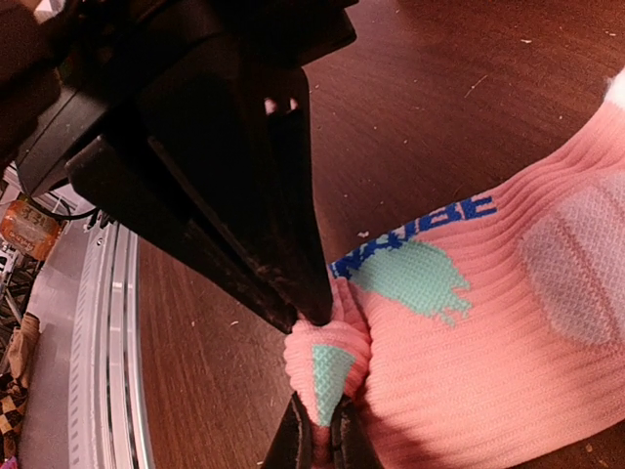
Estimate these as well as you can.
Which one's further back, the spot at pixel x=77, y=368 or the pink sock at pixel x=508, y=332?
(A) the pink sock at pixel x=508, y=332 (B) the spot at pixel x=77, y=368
(B) the spot at pixel x=77, y=368
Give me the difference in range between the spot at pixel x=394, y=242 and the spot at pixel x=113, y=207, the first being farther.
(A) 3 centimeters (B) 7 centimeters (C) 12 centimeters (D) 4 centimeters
(D) 4 centimeters
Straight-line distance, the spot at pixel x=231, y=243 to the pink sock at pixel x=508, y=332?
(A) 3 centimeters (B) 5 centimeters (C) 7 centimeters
(C) 7 centimeters
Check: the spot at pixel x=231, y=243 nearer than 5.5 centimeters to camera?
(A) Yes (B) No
(B) No
